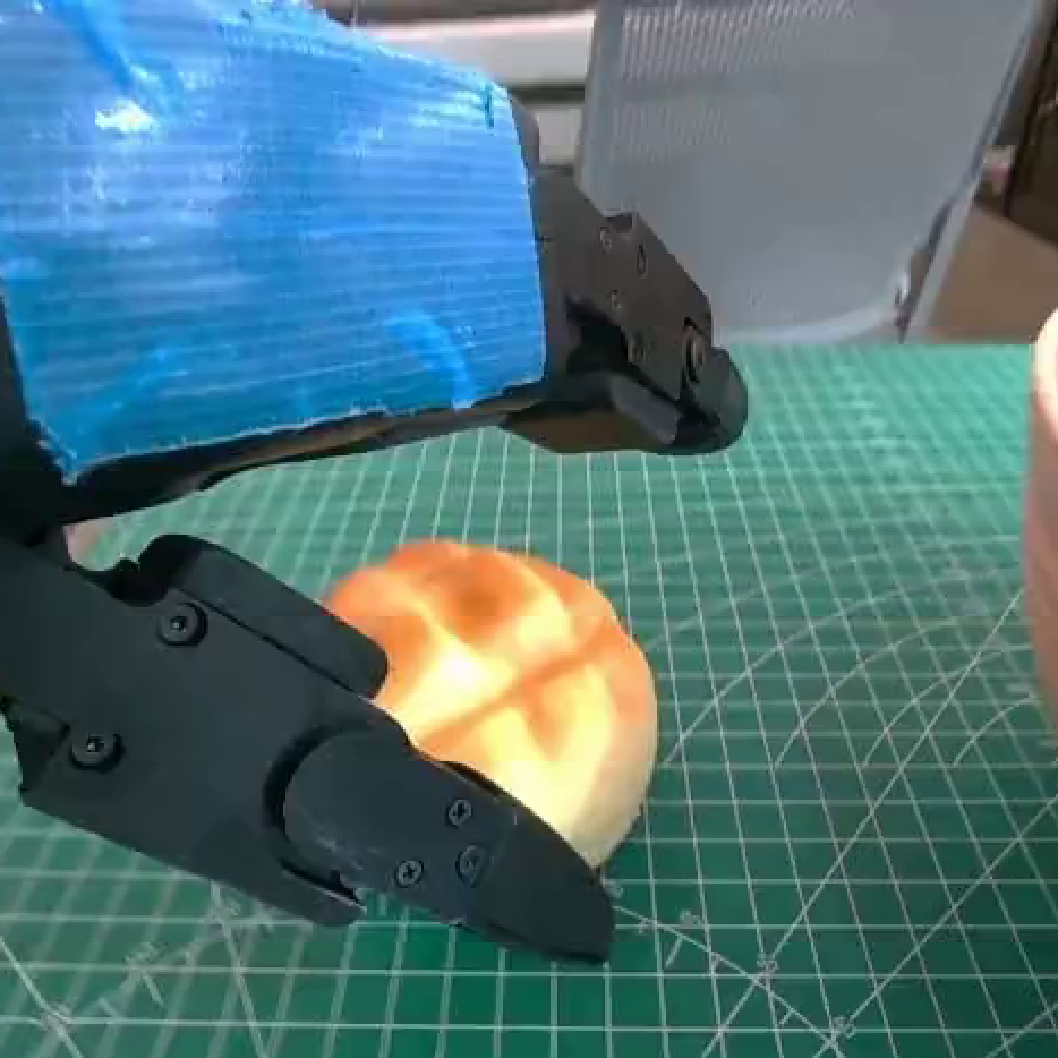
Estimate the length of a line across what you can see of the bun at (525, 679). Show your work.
True size ~ 7.0 cm
Opposite edges: (359, 568), (653, 765)
Size in the image = sqrt((653 - 359)**2 + (765 - 568)**2) = 354 px
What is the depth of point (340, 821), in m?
0.09
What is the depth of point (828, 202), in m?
0.83
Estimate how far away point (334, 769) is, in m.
0.09
